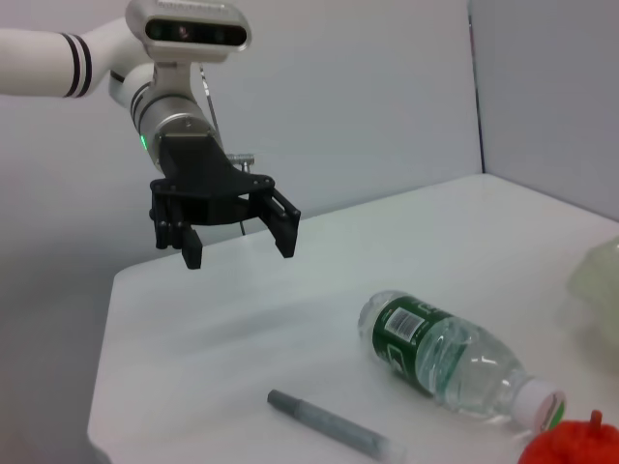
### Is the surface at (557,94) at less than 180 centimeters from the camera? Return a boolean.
true

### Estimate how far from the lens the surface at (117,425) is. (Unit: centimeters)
approximately 49.6 centimeters

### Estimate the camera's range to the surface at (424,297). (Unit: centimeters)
approximately 60.7 centimeters

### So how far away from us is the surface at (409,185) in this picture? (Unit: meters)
approximately 0.940 meters

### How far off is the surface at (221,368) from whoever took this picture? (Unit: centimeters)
approximately 54.8 centimeters

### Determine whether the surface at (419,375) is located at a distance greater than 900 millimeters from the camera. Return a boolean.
false

